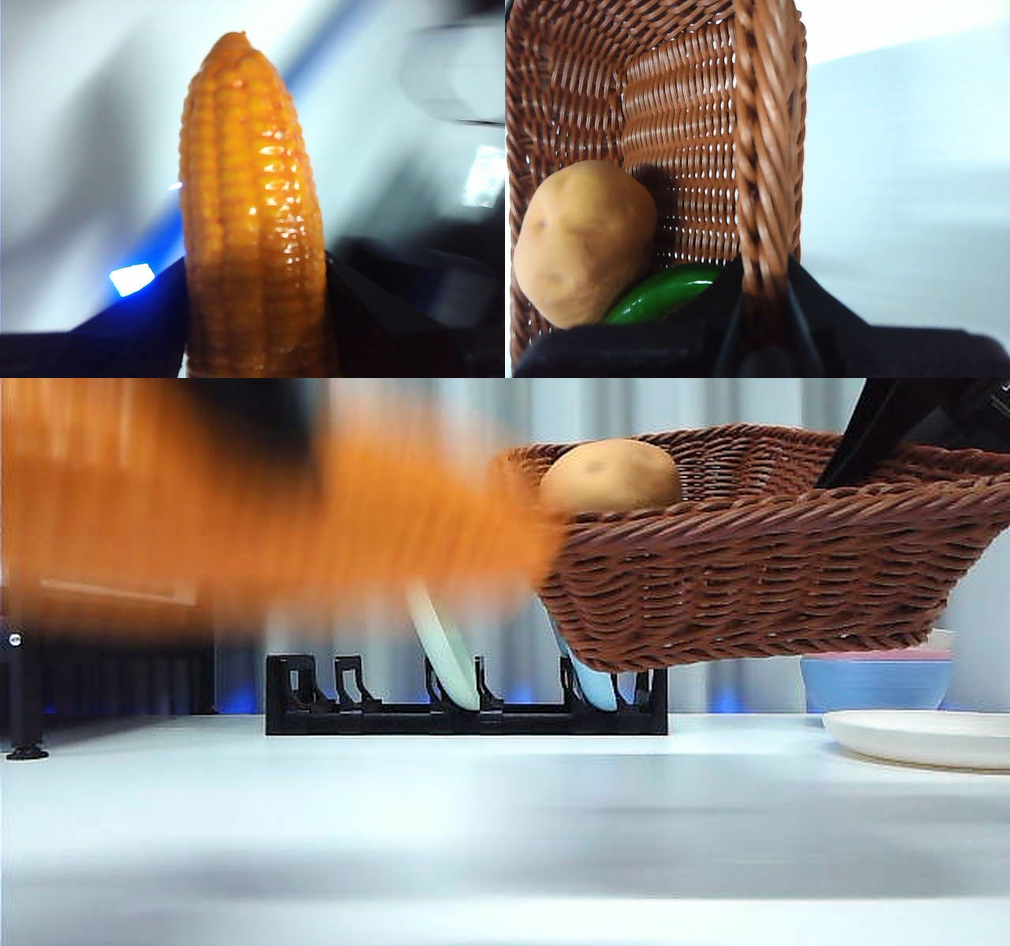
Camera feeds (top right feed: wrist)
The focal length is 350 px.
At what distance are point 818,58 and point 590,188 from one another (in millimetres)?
301

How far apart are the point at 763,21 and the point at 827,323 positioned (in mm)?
82

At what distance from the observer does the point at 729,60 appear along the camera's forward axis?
0.185 meters

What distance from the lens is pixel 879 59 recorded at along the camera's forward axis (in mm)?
350

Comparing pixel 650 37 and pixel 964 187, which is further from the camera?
pixel 964 187

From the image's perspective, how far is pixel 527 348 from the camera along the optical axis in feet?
0.644

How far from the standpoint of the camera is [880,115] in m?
0.327

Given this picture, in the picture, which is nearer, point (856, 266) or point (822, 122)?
point (856, 266)

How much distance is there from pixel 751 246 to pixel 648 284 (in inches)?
3.41

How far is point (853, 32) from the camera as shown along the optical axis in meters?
0.380

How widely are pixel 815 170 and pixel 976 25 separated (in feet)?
0.611

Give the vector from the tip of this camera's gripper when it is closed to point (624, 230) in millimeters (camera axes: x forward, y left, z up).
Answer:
(53, 70, 9)

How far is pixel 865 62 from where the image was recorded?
35.8 cm

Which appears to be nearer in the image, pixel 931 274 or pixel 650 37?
pixel 650 37

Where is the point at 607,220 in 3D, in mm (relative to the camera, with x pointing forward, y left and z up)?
(170, 75, -15)

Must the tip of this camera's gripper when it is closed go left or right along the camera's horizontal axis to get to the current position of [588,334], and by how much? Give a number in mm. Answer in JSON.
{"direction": "left", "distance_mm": 29}

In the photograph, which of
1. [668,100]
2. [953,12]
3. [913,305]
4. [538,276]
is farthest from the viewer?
[953,12]

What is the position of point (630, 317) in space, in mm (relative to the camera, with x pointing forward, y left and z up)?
(160, 60, -58)

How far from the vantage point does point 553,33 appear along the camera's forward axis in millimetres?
215

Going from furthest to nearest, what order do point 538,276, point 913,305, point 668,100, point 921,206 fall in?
point 921,206
point 913,305
point 668,100
point 538,276

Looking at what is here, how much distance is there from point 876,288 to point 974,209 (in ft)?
0.302

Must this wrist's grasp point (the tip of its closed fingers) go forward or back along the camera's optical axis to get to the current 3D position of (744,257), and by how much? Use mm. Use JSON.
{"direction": "back", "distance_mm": 22}

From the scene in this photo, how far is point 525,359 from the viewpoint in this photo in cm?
5.4

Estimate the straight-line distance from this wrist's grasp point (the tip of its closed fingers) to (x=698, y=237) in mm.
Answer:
78

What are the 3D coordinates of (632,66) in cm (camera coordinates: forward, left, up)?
(23.2, 8.5, 7.9)

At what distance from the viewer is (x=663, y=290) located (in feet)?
0.525

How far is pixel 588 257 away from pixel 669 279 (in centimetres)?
3.9
